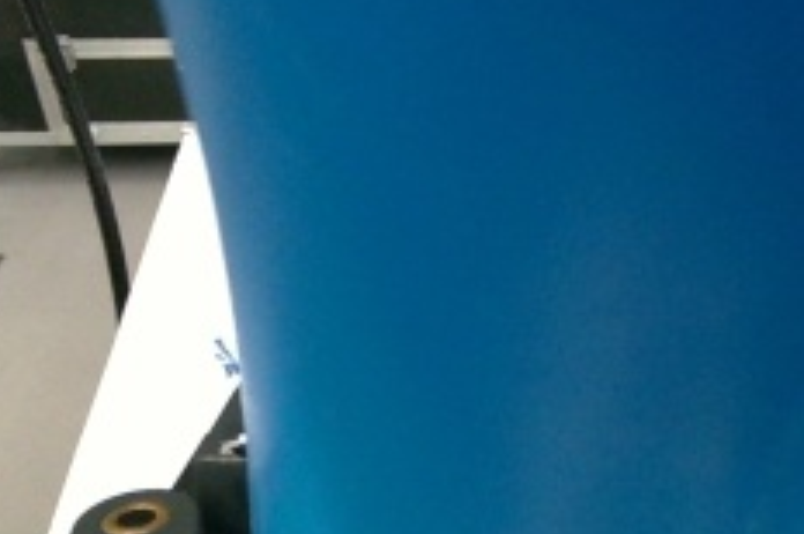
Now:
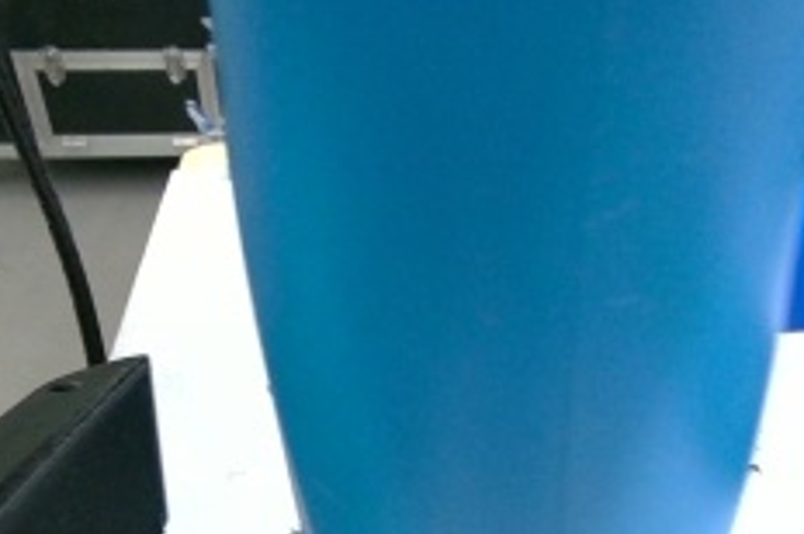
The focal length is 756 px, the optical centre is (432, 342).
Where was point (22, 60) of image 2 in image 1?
[34, 49]
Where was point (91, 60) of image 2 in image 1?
[103, 49]
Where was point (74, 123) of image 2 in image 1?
[86, 111]
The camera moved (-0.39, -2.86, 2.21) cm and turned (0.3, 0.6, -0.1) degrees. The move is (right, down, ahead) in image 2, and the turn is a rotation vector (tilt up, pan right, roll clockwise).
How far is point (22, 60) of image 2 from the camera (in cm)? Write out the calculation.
In image 1: (34, 49)
Lens distortion: small
Without the rotation = (34, 49) rotated by (-0.3, -0.6, 0.1) degrees = (25, 51)
Disparity in y = 51 − 60 = -9 px, too small to triangulate
Depth by eye ≈ 164.5 cm
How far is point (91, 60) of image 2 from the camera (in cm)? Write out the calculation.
In image 1: (103, 49)
Lens distortion: small
Without the rotation = (103, 49) rotated by (-0.3, -0.6, 0.1) degrees = (95, 52)
Disparity in y = 52 − 60 = -8 px, too small to triangulate
Depth by eye ≈ 166.4 cm
